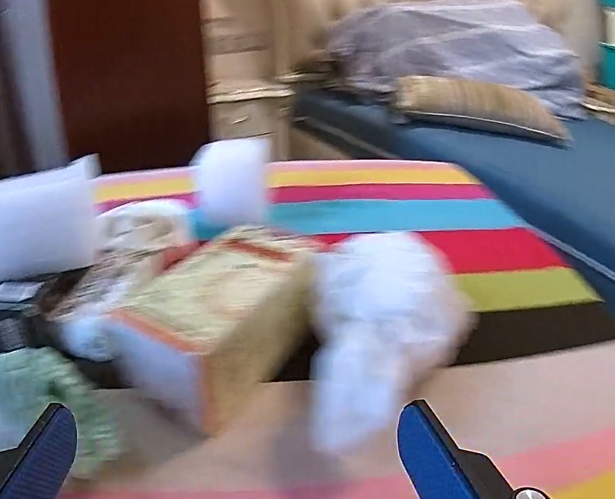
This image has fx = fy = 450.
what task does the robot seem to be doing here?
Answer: probably picking up or tidying tabletop items
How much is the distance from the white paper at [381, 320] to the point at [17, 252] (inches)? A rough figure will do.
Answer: 8 inches
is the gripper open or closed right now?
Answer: open
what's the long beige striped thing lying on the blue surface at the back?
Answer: a pillow or cushion
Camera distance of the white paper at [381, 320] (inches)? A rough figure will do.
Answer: 7 inches
